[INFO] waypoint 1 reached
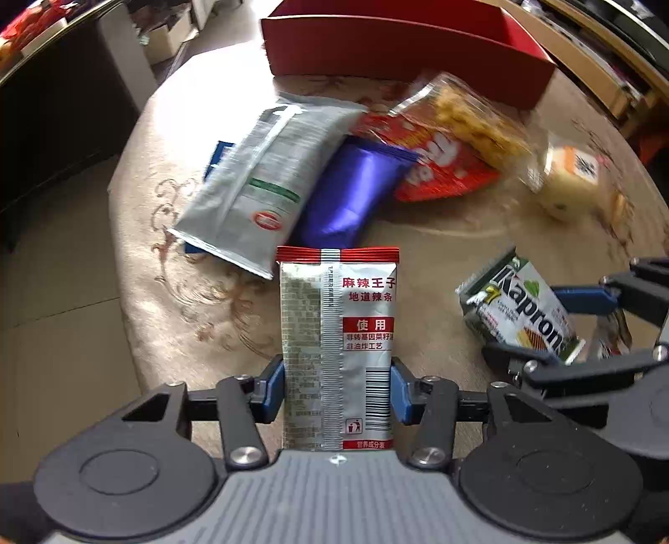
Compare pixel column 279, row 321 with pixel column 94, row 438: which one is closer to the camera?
pixel column 94, row 438
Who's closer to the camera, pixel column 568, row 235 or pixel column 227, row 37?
pixel column 568, row 235
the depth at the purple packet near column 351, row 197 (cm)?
17.1
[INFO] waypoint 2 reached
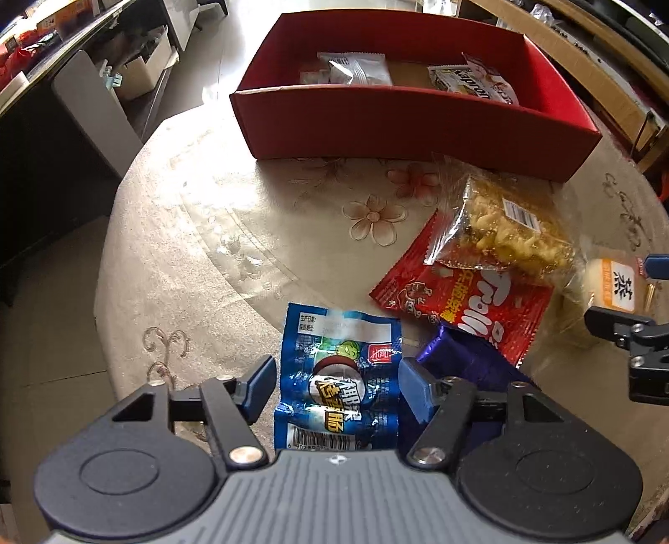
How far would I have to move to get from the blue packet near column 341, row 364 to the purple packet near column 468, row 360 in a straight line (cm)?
6.8
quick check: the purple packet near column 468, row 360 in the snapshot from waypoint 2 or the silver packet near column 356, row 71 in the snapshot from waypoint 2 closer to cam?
purple packet
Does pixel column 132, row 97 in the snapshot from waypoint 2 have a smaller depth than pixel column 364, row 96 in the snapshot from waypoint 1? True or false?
false
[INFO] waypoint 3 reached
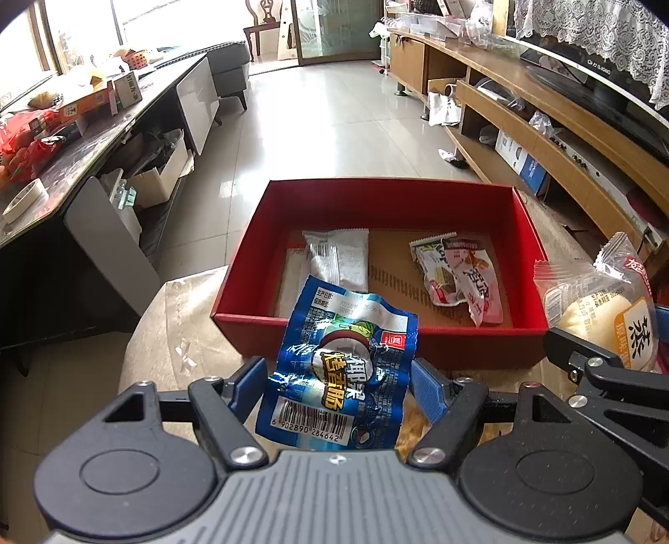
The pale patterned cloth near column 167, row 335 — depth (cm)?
28.9
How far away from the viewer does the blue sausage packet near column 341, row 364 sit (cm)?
13.7
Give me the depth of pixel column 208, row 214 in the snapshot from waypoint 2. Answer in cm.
21.3
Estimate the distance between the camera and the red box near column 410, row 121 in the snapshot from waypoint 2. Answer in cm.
18.3
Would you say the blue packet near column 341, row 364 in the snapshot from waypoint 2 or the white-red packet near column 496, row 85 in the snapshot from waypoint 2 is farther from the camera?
white-red packet
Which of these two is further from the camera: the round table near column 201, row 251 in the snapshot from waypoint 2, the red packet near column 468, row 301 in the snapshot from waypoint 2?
round table
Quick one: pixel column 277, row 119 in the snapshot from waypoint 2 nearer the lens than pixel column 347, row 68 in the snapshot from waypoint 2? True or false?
true
